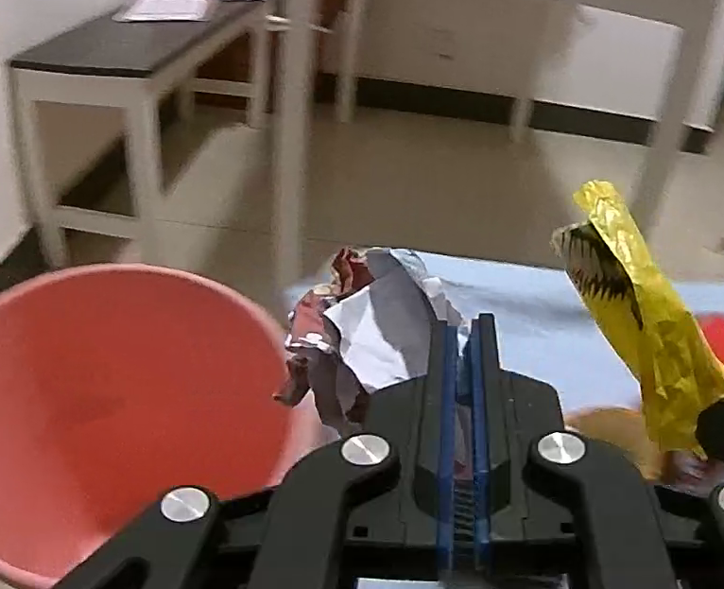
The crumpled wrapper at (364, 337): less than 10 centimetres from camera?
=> no
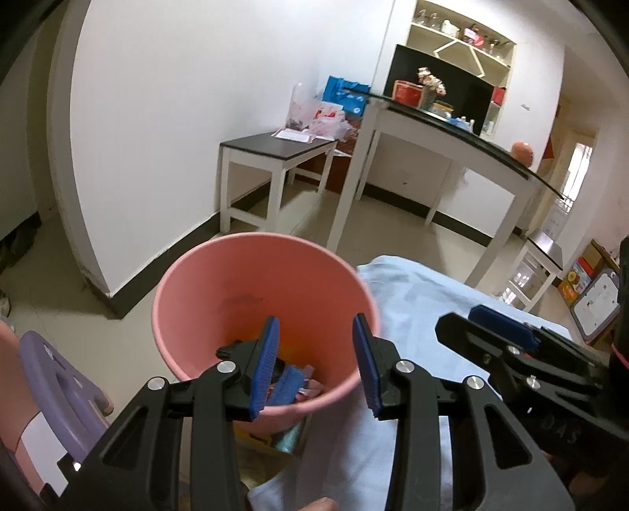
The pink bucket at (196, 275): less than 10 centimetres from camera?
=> no
